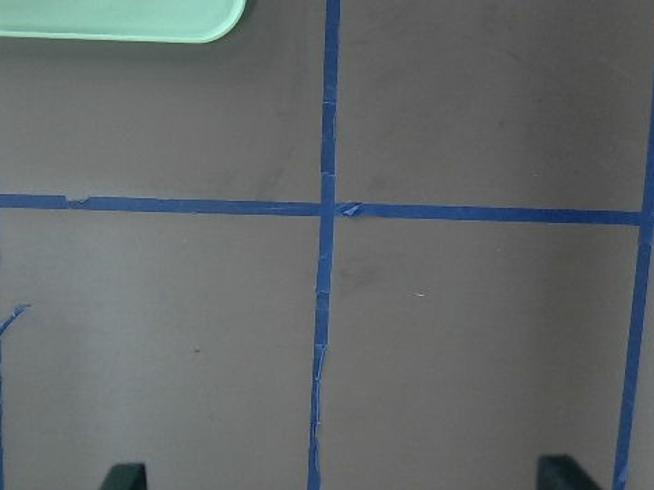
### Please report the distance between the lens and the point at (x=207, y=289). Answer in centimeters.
46.8 centimeters

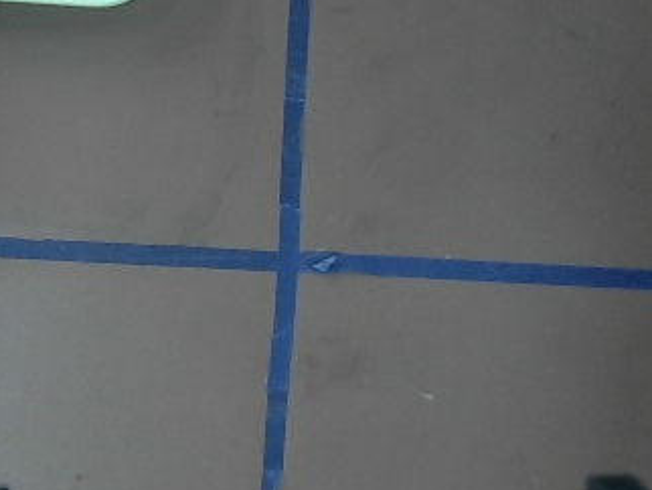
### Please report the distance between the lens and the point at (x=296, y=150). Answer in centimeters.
44.0 centimeters

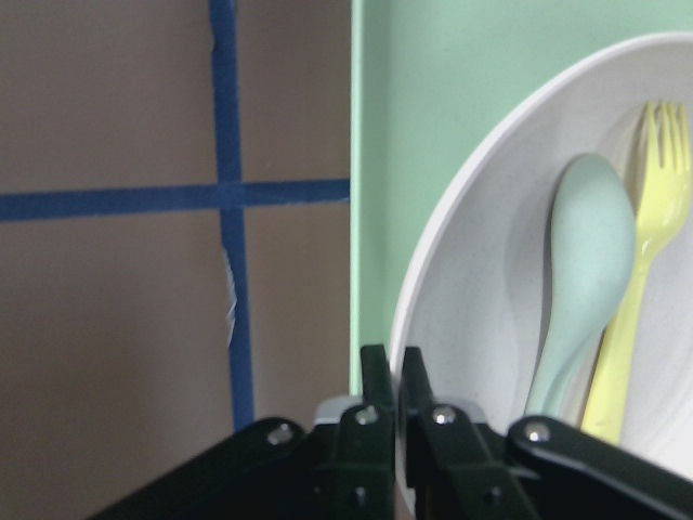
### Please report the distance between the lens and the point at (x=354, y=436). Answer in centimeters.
10.5 centimeters

